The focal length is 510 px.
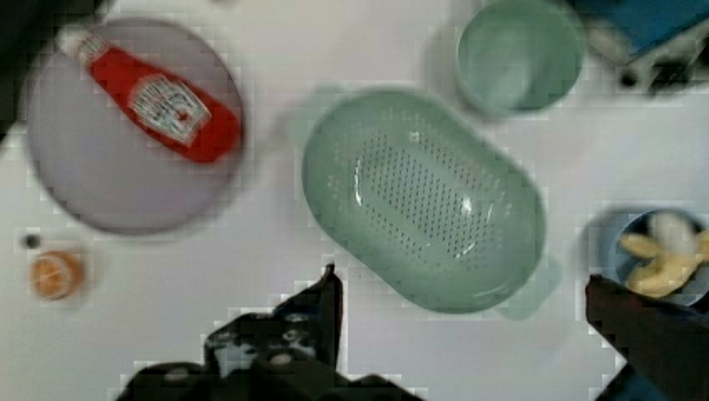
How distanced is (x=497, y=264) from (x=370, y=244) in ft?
0.435

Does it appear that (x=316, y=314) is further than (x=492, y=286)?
No

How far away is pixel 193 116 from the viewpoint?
528 mm

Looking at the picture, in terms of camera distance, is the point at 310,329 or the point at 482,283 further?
the point at 482,283

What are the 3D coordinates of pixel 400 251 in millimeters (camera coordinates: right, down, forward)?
(39, 58, 529)

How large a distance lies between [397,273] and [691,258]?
0.954 feet

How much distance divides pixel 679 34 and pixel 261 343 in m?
0.575

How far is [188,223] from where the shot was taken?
562 millimetres

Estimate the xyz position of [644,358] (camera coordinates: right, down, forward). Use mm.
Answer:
(75, 43, 137)

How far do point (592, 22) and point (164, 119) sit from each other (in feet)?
1.480

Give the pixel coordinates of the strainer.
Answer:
[423,201]

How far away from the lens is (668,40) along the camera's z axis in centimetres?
52.8

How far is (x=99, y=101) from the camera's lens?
550 millimetres

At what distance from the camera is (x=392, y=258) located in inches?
20.82

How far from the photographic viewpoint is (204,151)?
1.758 feet

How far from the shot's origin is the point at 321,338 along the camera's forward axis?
114 mm

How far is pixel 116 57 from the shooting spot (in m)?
0.528
